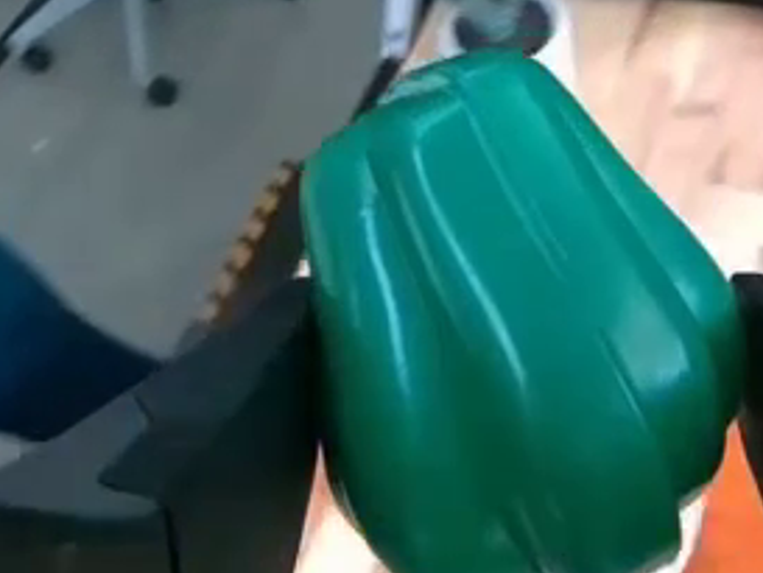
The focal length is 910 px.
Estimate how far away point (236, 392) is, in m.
0.07
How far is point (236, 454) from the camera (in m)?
0.07
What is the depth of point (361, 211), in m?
0.09
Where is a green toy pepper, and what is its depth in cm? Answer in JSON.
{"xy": [524, 294], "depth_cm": 8.4}
